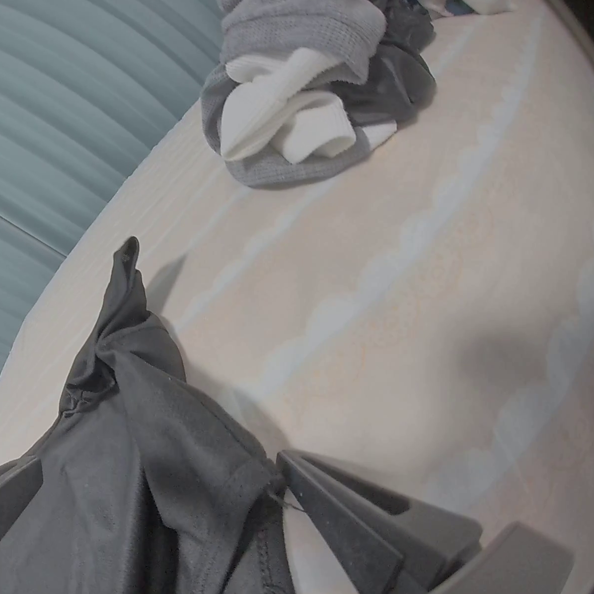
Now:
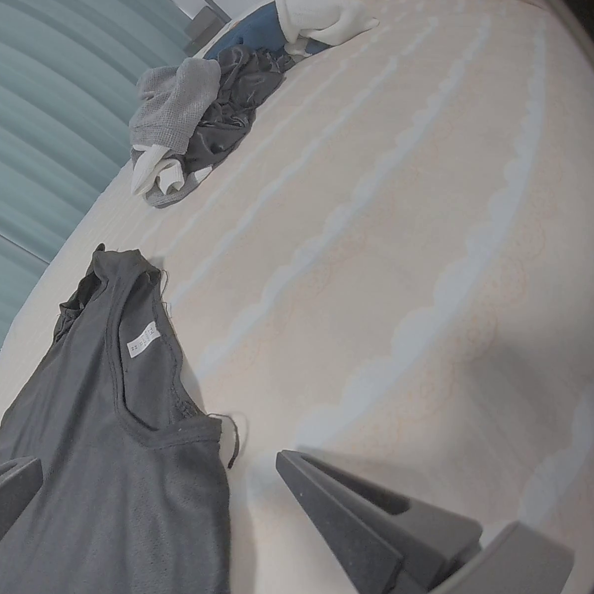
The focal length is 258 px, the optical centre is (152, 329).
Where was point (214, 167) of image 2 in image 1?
[400, 126]
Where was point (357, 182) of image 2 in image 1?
out of view
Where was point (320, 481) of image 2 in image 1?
on the gripper
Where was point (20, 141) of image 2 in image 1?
[34, 118]
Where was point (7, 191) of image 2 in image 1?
[20, 175]
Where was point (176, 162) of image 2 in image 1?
[333, 99]
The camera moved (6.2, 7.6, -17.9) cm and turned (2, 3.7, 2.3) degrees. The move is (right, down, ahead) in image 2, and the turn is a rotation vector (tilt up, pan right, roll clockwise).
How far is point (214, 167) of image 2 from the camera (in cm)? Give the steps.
Same point in image 1: (400, 126)
Lens distortion: too large to triangulate
Depth by eye ~ 28.6 cm
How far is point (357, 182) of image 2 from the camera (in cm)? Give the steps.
Same point in image 1: out of view, so can't triangulate
Depth by eye ~ 11.9 cm
